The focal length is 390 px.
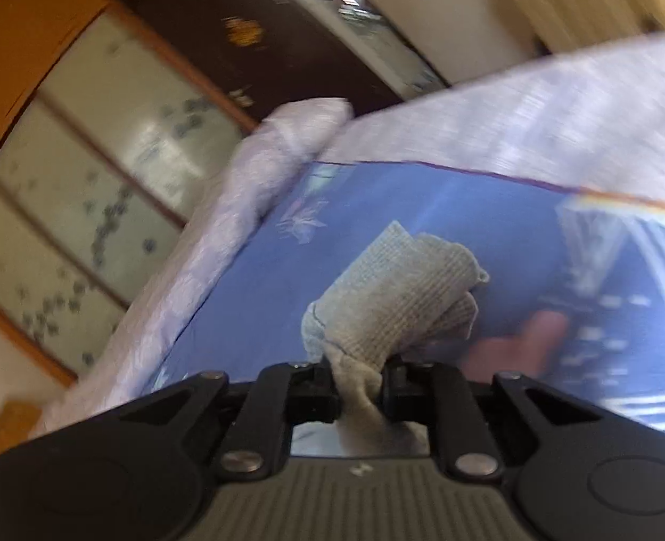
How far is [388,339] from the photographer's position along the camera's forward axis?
0.137 meters

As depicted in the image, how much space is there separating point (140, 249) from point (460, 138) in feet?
7.220

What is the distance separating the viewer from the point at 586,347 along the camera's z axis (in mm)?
144

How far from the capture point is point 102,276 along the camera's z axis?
2.144 metres

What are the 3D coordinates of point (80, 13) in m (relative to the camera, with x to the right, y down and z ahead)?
(-1.497, -1.438, 1.604)

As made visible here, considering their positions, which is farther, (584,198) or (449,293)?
(584,198)

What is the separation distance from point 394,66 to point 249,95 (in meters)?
1.039

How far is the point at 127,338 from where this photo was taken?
127.3cm

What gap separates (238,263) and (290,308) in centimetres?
45.1

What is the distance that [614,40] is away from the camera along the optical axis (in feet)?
2.024

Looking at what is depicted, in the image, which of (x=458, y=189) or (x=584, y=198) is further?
(x=458, y=189)

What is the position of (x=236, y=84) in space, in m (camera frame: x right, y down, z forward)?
(-0.596, -1.113, 2.196)

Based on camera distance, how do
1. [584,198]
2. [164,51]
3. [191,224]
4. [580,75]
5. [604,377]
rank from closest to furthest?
[604,377], [584,198], [580,75], [191,224], [164,51]

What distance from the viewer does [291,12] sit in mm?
2243

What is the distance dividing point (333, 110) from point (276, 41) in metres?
1.754

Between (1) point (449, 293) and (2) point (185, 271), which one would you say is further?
(2) point (185, 271)

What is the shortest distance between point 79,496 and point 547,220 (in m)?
0.246

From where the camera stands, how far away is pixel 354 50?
95.75 inches

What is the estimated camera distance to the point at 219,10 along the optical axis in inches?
81.77

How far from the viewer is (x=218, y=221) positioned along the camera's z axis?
912 millimetres

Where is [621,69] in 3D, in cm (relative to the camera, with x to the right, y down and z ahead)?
(22.1, -15.4, 22.0)

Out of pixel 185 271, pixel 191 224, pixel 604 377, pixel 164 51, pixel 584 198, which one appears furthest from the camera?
pixel 164 51

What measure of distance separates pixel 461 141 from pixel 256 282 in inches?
16.11
